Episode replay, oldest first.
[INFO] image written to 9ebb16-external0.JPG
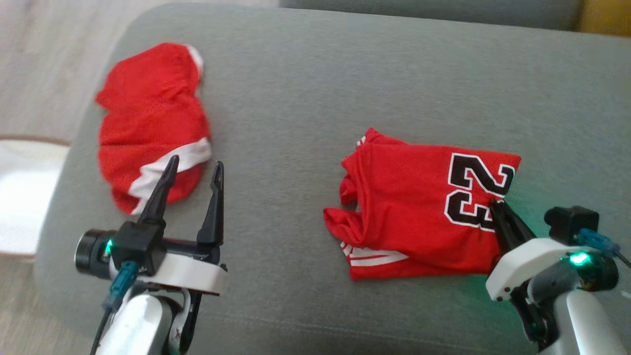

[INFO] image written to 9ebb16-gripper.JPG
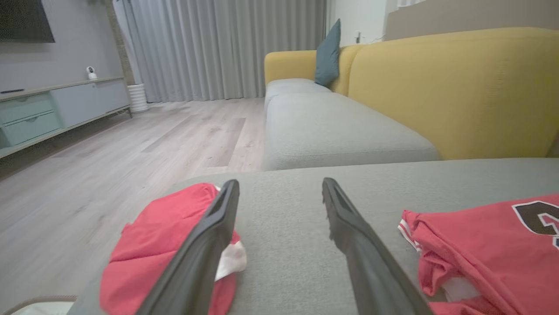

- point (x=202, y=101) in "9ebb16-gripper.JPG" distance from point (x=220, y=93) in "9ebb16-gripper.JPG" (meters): 0.3
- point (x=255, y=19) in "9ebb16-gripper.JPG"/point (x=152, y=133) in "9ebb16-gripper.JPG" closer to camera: point (x=152, y=133) in "9ebb16-gripper.JPG"
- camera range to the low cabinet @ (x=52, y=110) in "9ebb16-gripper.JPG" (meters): 1.6
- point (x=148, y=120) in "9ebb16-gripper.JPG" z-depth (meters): 2.5
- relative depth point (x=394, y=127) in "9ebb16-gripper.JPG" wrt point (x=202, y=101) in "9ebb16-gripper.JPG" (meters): -2.7
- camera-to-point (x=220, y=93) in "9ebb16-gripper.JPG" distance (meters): 3.7
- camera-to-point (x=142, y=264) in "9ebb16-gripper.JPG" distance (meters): 0.2
